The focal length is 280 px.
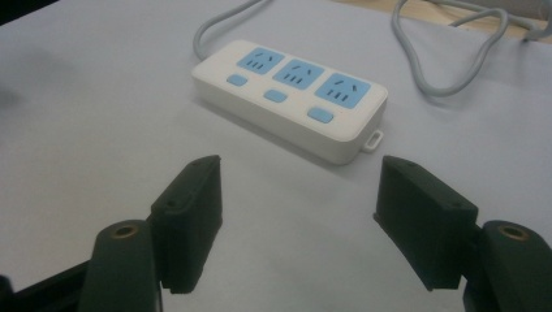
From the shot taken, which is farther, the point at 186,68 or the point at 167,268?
the point at 186,68

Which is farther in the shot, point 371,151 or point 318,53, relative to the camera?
point 318,53

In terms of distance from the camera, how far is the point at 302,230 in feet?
0.611

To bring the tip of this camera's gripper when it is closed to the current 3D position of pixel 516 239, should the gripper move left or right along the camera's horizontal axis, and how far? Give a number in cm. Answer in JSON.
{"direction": "right", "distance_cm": 4.4}

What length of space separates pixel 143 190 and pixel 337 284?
15.5cm

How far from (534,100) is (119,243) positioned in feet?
1.042

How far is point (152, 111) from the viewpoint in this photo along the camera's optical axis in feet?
0.905

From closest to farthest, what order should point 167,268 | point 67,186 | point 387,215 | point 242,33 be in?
point 167,268
point 387,215
point 67,186
point 242,33

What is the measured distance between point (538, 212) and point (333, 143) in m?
0.136

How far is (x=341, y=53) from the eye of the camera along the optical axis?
1.010 feet

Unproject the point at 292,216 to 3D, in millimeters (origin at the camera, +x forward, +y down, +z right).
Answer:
(193, 41, 11)

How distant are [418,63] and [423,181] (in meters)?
0.242

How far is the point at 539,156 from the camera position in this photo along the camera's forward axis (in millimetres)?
205

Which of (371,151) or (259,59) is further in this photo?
(259,59)

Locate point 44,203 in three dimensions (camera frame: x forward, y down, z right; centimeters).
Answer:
(21.8, 3.7, -17.9)

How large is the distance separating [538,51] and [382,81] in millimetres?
161

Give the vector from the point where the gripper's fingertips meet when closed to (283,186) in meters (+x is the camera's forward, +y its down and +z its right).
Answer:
(0.096, 0.016, -0.003)

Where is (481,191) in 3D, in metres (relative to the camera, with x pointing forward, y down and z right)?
(0.192, 0.025, 0.141)

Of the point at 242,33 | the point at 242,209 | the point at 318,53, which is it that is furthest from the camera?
the point at 242,33

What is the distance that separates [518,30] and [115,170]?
435 millimetres

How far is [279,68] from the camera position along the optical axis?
0.821ft

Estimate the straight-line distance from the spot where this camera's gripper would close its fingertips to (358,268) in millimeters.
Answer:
92

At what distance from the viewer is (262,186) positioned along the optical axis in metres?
0.210

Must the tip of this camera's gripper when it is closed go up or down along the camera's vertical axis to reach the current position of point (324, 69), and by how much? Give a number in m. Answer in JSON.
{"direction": "up", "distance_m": 0.081}

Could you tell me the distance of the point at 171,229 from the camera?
0.067 m

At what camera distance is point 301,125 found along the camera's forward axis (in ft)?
0.678

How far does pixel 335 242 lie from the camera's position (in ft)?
0.589
